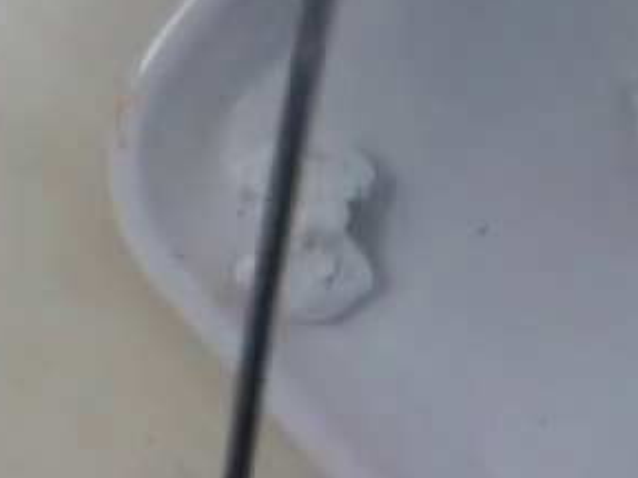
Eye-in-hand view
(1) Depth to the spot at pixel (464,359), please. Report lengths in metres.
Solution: Approx. 0.195 metres.
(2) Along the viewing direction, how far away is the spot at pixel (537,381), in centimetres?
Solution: Approx. 19.2 centimetres.
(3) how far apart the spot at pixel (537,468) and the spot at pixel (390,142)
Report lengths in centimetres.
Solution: Approx. 6.2 centimetres.
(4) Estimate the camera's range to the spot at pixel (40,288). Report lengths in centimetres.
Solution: Approx. 22.1 centimetres.
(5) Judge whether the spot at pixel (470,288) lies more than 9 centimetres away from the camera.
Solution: Yes.
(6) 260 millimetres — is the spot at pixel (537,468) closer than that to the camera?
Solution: Yes.
